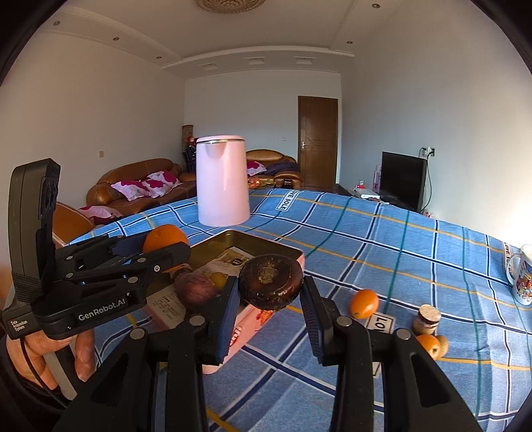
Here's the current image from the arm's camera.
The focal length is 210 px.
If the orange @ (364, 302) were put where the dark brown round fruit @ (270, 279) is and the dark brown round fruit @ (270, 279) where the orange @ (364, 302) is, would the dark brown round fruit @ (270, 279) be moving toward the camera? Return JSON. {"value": "no"}
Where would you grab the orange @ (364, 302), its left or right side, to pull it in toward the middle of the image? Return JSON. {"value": "left"}
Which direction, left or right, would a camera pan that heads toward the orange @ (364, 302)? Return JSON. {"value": "right"}
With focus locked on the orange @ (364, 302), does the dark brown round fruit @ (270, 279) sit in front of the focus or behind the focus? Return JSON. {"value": "in front of the focus"}
